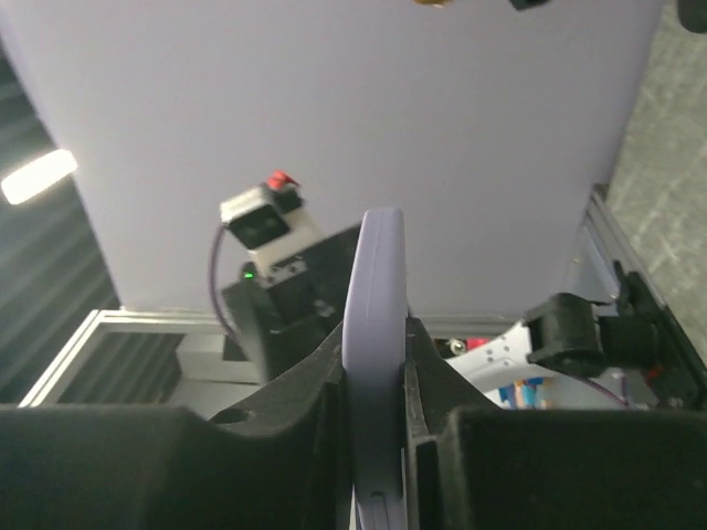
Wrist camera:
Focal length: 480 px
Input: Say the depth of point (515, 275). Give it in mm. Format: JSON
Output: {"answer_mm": 862}
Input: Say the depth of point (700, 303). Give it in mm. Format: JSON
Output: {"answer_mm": 457}
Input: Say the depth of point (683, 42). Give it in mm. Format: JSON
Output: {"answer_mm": 495}
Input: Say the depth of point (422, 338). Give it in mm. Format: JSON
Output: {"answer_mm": 117}
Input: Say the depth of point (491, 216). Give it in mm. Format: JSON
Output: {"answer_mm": 792}
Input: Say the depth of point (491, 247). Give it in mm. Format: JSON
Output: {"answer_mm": 831}
